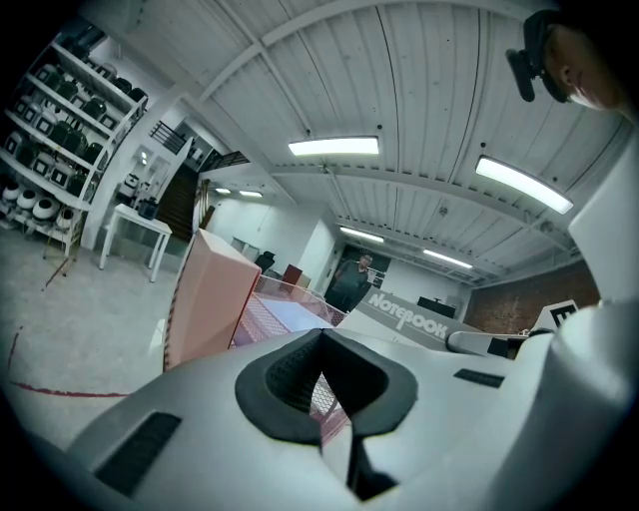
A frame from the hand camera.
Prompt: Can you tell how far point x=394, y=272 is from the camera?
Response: Around 4.54 meters.

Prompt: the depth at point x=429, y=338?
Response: It's 0.16 meters away.

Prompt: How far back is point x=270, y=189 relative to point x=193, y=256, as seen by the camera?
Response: 4.04 meters more distance.

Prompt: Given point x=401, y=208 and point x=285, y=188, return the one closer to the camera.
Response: Pretty sure it's point x=401, y=208.

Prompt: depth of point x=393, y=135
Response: 1.40 meters, roughly.

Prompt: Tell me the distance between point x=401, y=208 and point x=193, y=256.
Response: I'd say 3.22 meters.

